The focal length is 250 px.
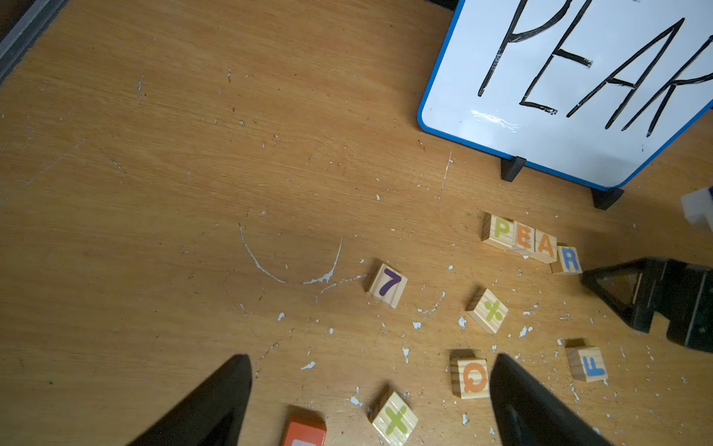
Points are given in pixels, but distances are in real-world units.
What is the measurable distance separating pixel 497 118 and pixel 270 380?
0.34 metres

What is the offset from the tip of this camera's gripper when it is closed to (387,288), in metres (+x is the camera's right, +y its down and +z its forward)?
(0.025, 0.007, 0.141)

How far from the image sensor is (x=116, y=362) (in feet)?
0.61

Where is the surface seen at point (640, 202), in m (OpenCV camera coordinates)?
(0.430, -0.031, 0.384)

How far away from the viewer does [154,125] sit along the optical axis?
0.25 m

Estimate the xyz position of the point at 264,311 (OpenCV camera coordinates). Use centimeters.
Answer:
(-8.5, 7.2, 21.8)

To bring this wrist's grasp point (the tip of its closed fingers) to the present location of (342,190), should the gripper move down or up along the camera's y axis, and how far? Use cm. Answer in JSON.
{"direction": "up", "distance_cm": 8.4}

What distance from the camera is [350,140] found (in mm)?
294

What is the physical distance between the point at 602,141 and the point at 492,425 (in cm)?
32.5

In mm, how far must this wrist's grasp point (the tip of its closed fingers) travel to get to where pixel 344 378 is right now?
144

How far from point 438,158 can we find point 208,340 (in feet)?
0.98

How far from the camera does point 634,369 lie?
288 mm

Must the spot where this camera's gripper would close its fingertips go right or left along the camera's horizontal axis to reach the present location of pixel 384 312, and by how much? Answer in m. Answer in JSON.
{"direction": "right", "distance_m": 0.022}

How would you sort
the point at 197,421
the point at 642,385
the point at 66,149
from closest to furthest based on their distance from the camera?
the point at 197,421, the point at 66,149, the point at 642,385

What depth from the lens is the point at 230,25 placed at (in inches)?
12.12

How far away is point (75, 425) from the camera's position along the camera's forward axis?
0.560ft

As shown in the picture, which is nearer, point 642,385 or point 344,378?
point 344,378

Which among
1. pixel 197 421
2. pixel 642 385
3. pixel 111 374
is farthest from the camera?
pixel 642 385

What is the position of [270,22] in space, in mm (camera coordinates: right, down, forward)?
(-118, -245, 324)

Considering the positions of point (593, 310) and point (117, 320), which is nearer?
point (117, 320)

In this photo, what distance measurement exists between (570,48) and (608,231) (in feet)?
0.80

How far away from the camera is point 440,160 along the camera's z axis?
0.32 m

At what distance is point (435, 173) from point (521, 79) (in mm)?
124

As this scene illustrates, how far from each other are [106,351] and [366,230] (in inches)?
8.91

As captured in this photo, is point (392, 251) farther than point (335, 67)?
No

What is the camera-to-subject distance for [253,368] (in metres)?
0.20

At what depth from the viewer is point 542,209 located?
331mm
